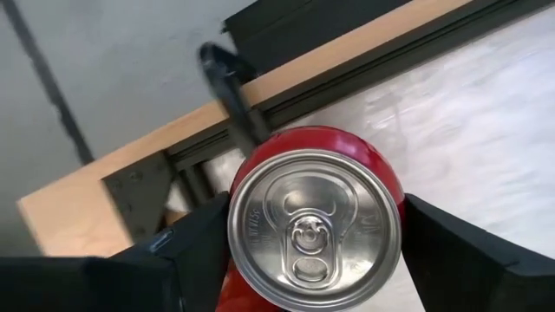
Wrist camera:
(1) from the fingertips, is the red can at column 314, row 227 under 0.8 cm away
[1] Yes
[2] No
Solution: [2] No
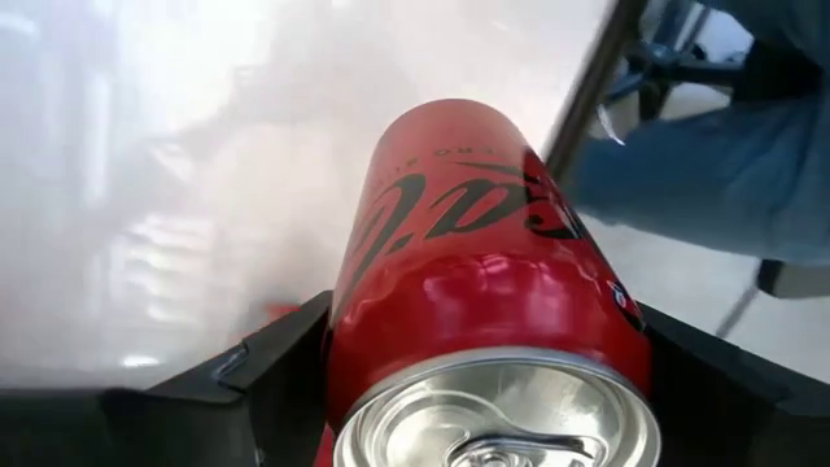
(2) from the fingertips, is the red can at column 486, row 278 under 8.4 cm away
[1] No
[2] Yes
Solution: [2] Yes
